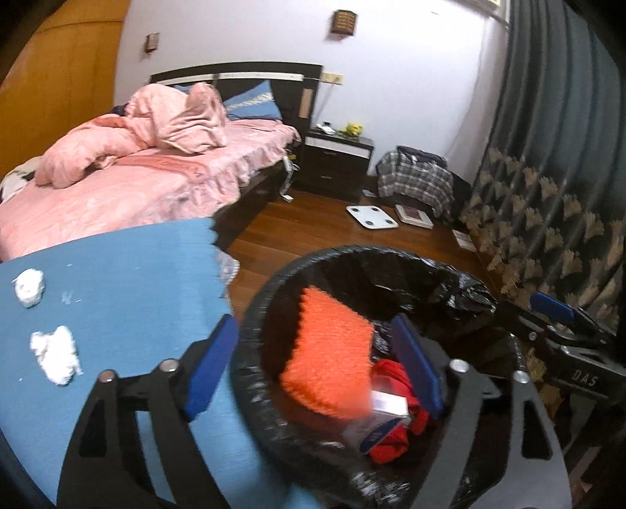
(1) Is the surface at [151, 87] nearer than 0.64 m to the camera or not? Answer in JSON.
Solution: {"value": false}
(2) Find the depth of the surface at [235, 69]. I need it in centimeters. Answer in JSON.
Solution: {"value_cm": 157.9}
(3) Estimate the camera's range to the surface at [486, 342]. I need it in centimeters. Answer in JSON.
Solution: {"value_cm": 25.0}
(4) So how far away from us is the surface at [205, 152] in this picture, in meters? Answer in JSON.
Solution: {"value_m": 0.890}
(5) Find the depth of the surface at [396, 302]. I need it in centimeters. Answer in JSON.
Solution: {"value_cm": 36.8}
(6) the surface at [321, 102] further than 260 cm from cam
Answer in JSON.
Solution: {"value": false}
